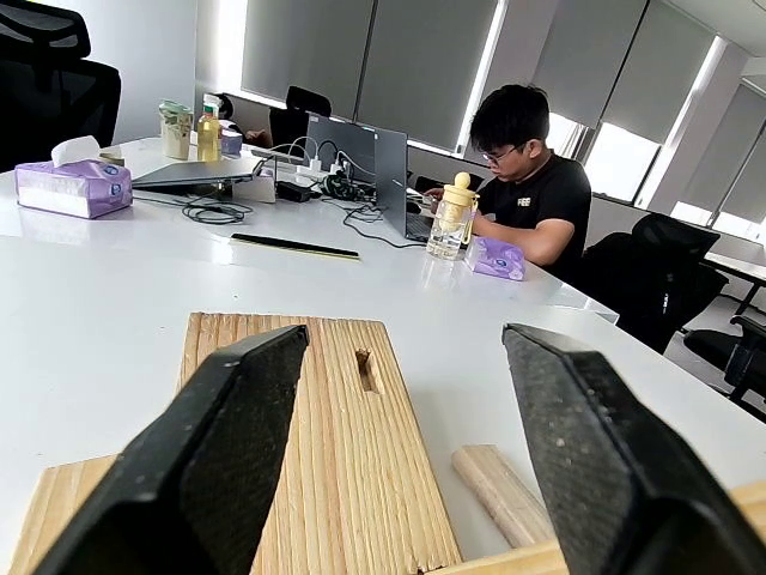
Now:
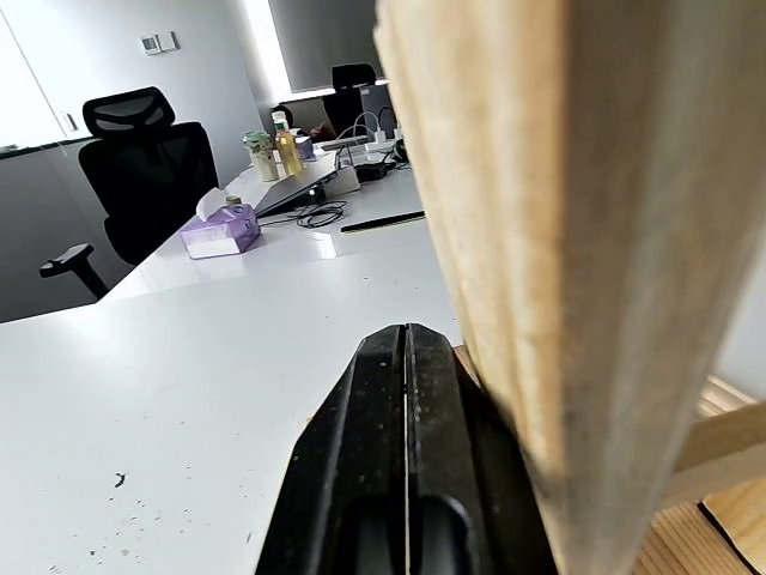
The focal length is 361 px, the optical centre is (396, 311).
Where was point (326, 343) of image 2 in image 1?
[145, 362]
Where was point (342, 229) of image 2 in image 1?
[235, 235]
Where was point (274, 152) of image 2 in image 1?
[192, 133]
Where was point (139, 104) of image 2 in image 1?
[50, 22]
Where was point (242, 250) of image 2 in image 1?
[93, 217]
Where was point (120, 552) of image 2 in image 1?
out of view
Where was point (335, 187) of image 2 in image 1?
[246, 191]
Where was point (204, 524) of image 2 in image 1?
out of view
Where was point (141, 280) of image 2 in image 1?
out of view
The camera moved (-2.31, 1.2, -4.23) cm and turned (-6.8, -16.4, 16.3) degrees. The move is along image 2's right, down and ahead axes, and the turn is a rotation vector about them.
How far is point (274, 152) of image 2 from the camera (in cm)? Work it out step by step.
Same point in image 1: (192, 133)
Lens distortion: small
With the camera's turn undone = (192, 133) rotated by (6.8, 16.4, -16.3) degrees = (262, 151)
Shift in x = 262 − 274 = -12 px
Pixels from centre = 262 − 396 = -134 px
Depth = (focal length × move right − pixels from centre × move ahead) ÷ shift = (361 × (-2.31) − (-134) × (-4.23)) ÷ (-12) = (-833.91 − 566.82) ÷ (-12) = -1400.73 ÷ (-12) = 116.7 cm
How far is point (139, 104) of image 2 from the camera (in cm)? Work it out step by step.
Same point in image 1: (50, 22)
Lens distortion: too large to triangulate
Depth ≈ 137.1 cm
